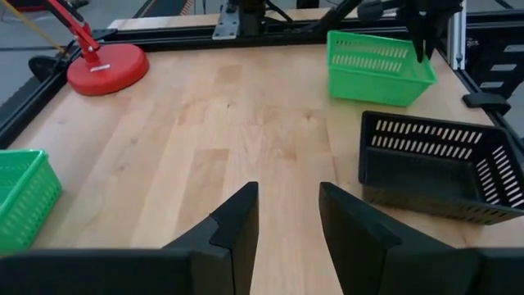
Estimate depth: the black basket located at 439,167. ~33.2 cm
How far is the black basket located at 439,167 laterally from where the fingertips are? right 21.0 cm
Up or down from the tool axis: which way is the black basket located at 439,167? down
